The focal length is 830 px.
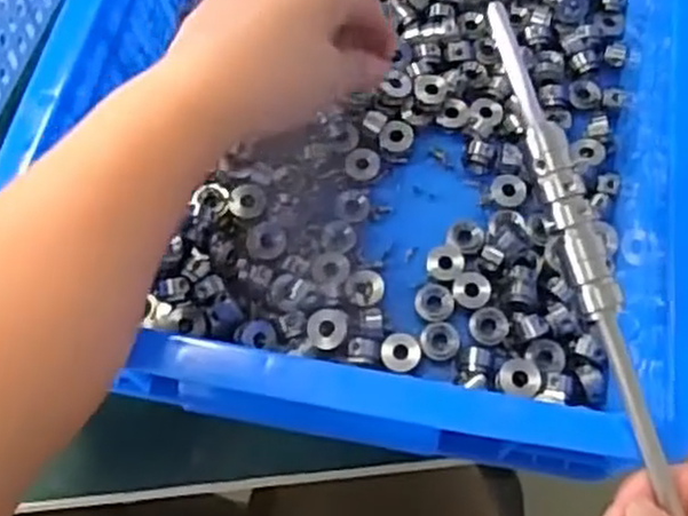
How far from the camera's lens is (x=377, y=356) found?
1.378 feet

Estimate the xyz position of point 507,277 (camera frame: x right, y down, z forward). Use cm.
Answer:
(8.6, 0.9, 43.0)

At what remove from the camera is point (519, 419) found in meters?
0.32

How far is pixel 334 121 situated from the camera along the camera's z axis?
1.514 ft

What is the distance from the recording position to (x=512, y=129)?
463 millimetres

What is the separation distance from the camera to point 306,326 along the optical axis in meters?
0.42

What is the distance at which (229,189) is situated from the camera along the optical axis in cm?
44.9

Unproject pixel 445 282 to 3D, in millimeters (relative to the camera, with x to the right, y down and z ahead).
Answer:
(55, 11, 438)

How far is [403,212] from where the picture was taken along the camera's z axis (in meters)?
0.47

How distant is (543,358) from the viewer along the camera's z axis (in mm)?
428

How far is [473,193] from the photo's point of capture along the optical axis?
465 mm

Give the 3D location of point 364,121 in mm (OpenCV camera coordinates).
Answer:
(13, -79, 470)
